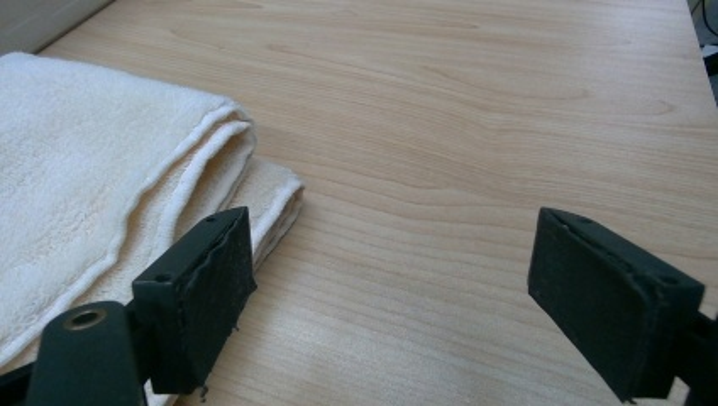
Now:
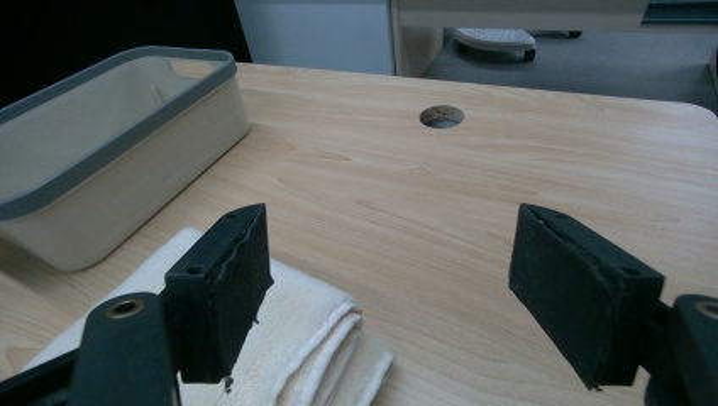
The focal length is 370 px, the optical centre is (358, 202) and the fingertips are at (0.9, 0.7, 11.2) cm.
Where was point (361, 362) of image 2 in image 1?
[256, 188]
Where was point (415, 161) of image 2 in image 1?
[339, 4]
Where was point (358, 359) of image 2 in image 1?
[251, 184]
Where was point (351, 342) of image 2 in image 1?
[241, 159]
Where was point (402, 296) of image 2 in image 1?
[319, 135]
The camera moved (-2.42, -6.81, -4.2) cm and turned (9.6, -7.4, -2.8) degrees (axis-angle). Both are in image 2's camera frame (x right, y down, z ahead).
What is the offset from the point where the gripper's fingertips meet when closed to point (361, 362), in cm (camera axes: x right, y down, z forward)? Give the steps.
Same point in image 1: (256, 188)
Lens distortion: small
Without the rotation = (256, 188) rotated by (-9.6, 7.4, 2.8) degrees = (305, 246)
Parallax in y = 246 − 362 = -116 px
Pixels from centre = 246 − 202 = 44 px
Depth = (focal length × move down − pixels from centre × move ahead) ÷ parallax = (370 × (-6.81) − 44 × (-4.2)) ÷ (-116) = (-2519.7 − (-184.8)) ÷ (-116) = -2334.9 ÷ (-116) = 20.1 cm
Right of the camera = (x − centre x) × depth ÷ focal length = (361 − 358) × 20.1 ÷ 370 = 0.2 cm
Down from the camera = (y − centre y) × depth ÷ focal length = (362 − 202) × 20.1 ÷ 370 = 8.7 cm
From the fingertips = (right, down, depth) − fingertips = (0.2, 8.7, 20.1) − (0.9, 0.7, 11.2) = (-0.7, 8.0, 8.9) cm
Between the fingers? no
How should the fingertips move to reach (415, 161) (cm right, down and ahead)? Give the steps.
Same point in image 1: (339, 4)
Lens distortion: small
Without the rotation = (339, 4) rotated by (-9.6, 7.4, 2.8) degrees = (394, 78)
Parallax in y = 78 − 161 = -83 px
Pixels from centre = 78 − 202 = -124 px
Depth = (focal length × move down − pixels from centre × move ahead) ÷ parallax = (370 × (-6.81) − (-124) × (-4.2)) ÷ (-83) = (-2519.7 − 520.8) ÷ (-83) = -3040.5 ÷ (-83) = 36.6 cm
Right of the camera = (x − centre x) × depth ÷ focal length = (415 − 358) × 36.6 ÷ 370 = 5.6 cm
Down from the camera = (y − centre y) × depth ÷ focal length = (161 − 202) × 36.6 ÷ 370 = -4.1 cm
From the fingertips = (right, down, depth) − fingertips = (5.6, -4.1, 36.6) − (0.9, 0.7, 11.2) = (4.7, -4.8, 25.4) cm
Between the fingers? no
